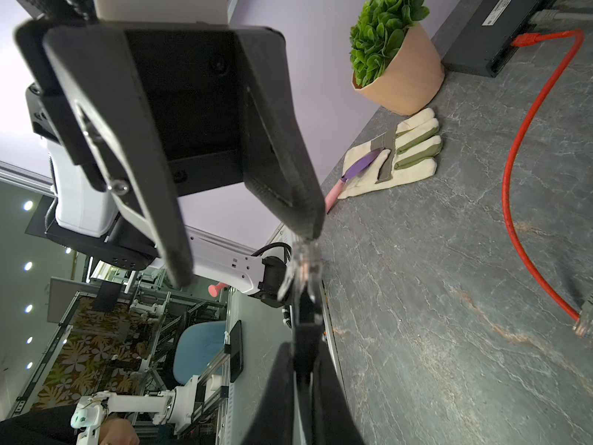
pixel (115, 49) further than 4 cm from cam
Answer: Yep
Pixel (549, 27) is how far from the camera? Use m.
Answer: 0.320 m.
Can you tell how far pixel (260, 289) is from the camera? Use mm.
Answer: It's 480 mm away.
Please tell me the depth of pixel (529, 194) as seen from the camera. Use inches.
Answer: Looks like 11.3 in.
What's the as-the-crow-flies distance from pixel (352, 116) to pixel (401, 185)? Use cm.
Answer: Just about 26.1 cm.
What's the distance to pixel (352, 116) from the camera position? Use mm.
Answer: Its depth is about 630 mm.
